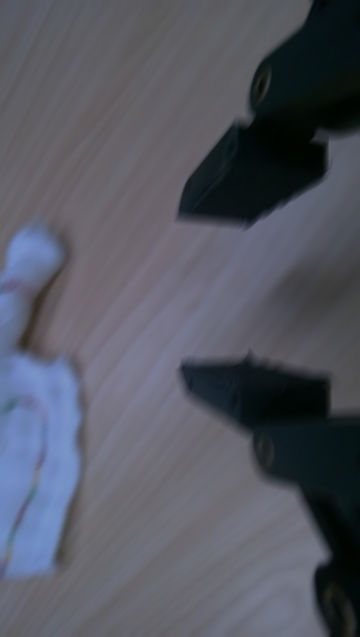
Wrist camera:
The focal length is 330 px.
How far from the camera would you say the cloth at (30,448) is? Approx. 19.1 centimetres
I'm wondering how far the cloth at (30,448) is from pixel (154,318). Approx. 11.2 centimetres
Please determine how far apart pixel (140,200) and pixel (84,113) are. Approx. 8.1 centimetres
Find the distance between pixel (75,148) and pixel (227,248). Approx. 12.8 centimetres
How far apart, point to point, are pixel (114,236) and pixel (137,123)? Approx. 6.4 centimetres
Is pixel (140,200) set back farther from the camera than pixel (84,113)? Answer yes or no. No
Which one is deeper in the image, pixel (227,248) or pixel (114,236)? Pixel (114,236)
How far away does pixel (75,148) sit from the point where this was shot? Approx. 20.3 centimetres
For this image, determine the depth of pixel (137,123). Approx. 18.0 centimetres
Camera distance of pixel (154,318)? Approx. 16.0 centimetres
